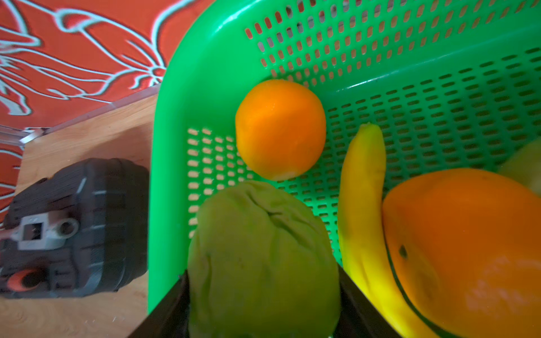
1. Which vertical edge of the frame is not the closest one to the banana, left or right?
left
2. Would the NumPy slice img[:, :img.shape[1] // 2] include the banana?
no
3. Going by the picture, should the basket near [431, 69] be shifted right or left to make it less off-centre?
left
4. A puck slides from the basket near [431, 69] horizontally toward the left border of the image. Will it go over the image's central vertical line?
yes
